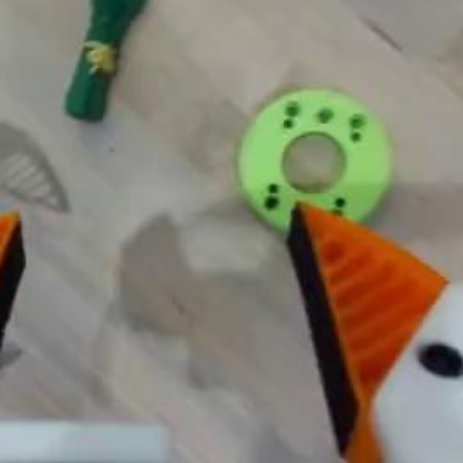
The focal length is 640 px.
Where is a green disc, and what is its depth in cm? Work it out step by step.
Location: (317, 161)
Edges: (239, 167), (391, 148)
Span in pixels = sqrt((391 - 239)^2 + (167 - 148)^2) = 153 px
Actual span ≈ 8.9 cm
Depth = focal length * actual span / span in pixels = 640 * 8.9 / 153 = 37.2 cm
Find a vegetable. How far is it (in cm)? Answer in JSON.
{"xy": [105, 40], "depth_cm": 40.5}
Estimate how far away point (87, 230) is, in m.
0.426
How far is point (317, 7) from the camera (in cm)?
40.1
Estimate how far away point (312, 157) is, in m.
0.399
